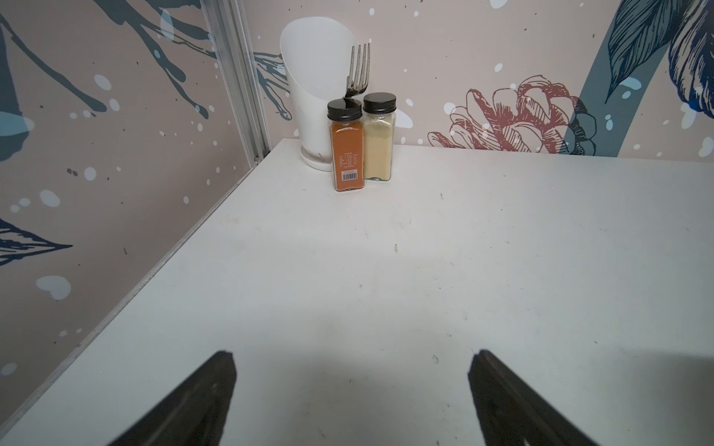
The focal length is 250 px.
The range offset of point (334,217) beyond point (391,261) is 0.055 m.
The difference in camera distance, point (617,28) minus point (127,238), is 0.049 m.
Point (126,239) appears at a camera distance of 0.287 m.
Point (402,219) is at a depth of 0.312 m.
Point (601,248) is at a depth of 0.266 m.
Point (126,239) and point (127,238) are 0.002 m apart.
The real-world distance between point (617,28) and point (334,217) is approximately 0.451 m.
